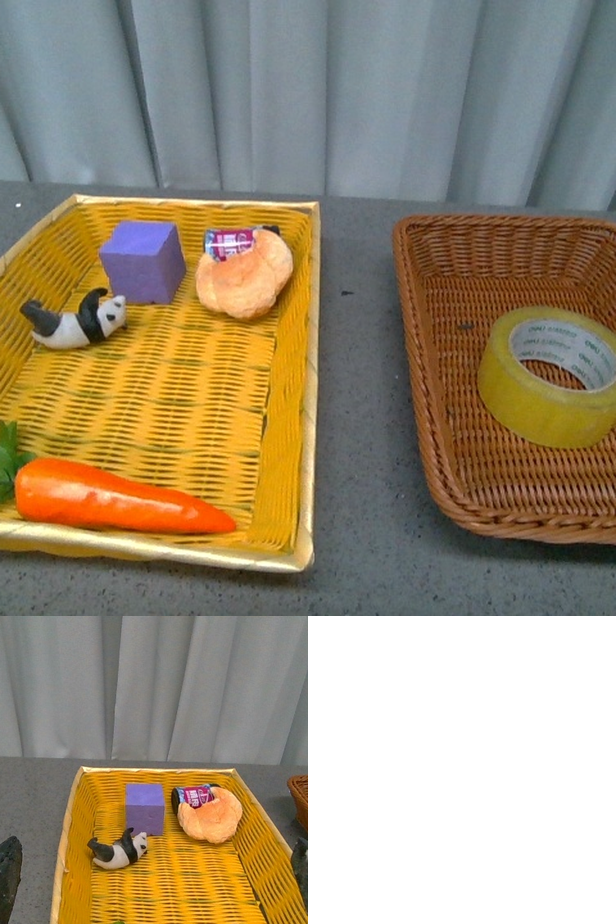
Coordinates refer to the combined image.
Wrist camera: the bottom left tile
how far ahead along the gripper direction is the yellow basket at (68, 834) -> 25.3 cm ahead.
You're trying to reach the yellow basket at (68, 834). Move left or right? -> I'm going with left.
